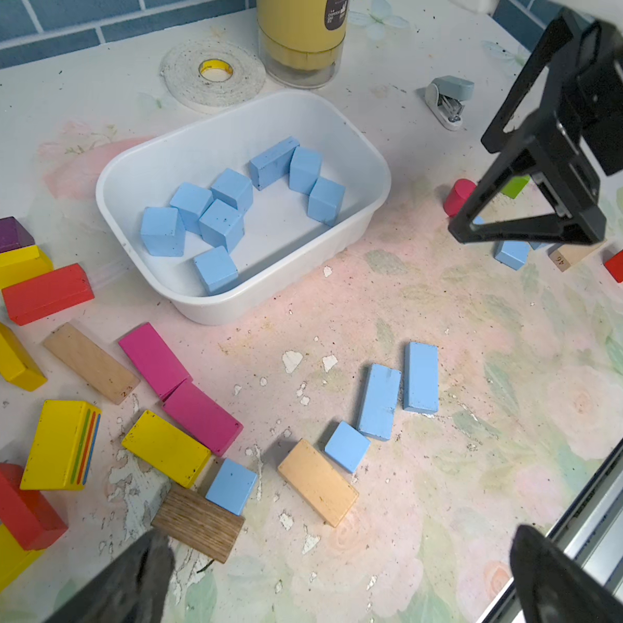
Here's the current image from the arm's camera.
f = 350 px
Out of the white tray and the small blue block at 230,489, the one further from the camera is the white tray.
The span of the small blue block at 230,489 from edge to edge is three centimetres.
